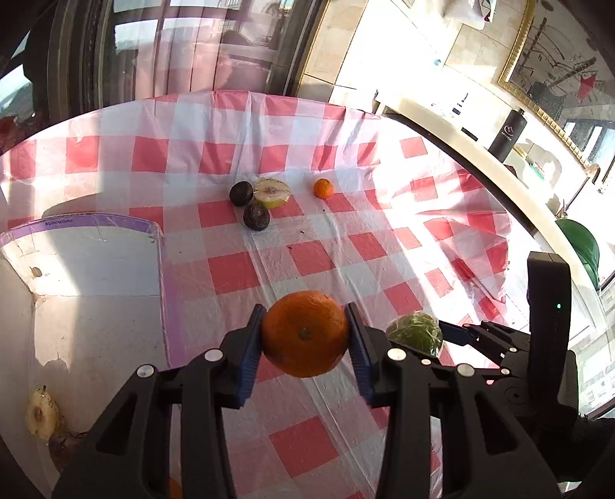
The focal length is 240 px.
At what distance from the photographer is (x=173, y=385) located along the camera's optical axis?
2.54 inches

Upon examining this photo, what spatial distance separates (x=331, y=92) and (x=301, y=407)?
0.606 meters

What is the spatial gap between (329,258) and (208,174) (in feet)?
0.775

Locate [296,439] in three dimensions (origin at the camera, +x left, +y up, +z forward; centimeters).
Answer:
(1.0, -18.5, 18.2)

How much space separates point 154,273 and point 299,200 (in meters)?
0.280

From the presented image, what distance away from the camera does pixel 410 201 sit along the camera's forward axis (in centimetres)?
48.2

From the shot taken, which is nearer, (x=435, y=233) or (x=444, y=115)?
(x=435, y=233)

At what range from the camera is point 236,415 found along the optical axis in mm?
183

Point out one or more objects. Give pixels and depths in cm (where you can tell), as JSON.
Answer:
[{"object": "open purple box", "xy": [96, 291]}, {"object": "orange", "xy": [305, 333], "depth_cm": 9.4}, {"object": "checked counter", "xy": [307, 264], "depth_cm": 33.0}]

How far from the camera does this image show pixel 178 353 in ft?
0.664

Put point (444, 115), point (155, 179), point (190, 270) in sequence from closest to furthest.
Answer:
1. point (190, 270)
2. point (155, 179)
3. point (444, 115)

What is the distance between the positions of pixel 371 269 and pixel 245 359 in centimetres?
30.8

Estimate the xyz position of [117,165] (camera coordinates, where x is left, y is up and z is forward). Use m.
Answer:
(0.270, 0.125, 0.240)

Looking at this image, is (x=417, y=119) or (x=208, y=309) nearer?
(x=208, y=309)

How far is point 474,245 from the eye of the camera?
39.8cm

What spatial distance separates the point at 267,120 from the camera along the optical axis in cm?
33.6

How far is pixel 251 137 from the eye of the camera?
34.5 cm

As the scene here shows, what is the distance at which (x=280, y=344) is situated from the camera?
0.309 ft
